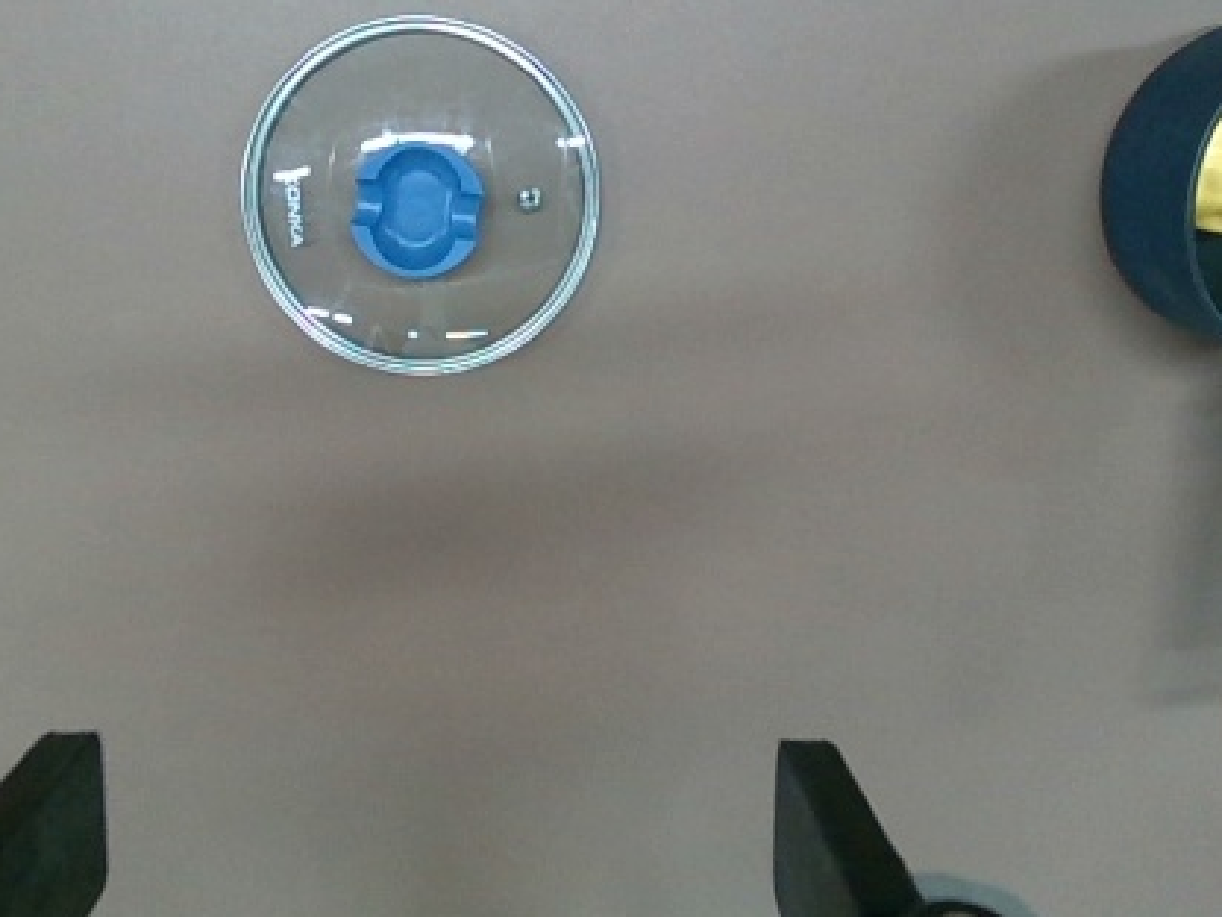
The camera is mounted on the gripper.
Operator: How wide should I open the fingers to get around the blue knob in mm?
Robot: 54 mm
